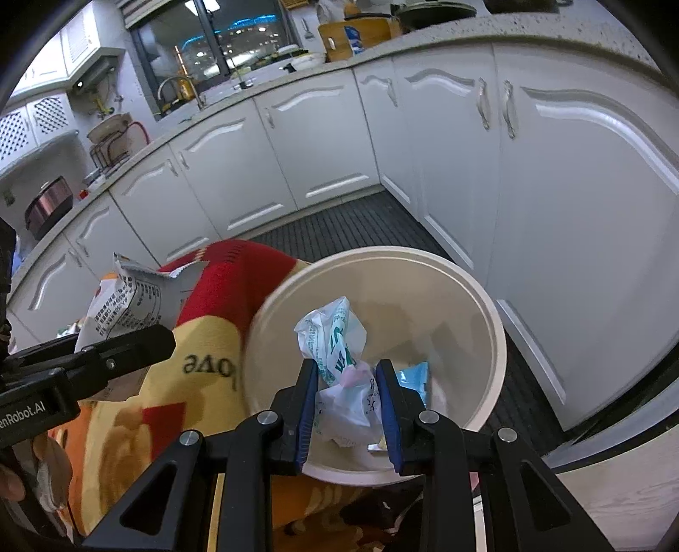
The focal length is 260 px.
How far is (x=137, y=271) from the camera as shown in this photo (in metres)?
0.092

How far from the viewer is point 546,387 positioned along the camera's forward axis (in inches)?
17.29

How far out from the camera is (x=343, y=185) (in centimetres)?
127.1

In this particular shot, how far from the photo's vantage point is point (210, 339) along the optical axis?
0.202 m

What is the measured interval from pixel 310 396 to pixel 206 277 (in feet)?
0.747

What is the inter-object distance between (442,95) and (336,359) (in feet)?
2.142

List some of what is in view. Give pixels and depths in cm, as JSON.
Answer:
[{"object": "blue wrapper", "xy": [414, 376], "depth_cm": 42.6}, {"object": "open bin", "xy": [488, 306], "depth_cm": 22.8}]

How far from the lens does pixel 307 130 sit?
1032 millimetres

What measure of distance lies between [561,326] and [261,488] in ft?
1.798

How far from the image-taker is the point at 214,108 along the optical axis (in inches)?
32.31

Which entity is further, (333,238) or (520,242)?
(333,238)

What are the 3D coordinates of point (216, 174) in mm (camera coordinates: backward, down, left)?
(-1069, -626, 615)

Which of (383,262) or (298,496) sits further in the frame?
(383,262)

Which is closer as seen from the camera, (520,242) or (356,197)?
(520,242)

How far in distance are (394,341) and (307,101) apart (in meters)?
1.117

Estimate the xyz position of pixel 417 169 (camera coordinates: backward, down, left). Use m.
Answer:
(-0.792, -0.456, -0.262)

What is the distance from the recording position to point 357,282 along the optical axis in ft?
1.147

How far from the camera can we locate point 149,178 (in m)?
0.954
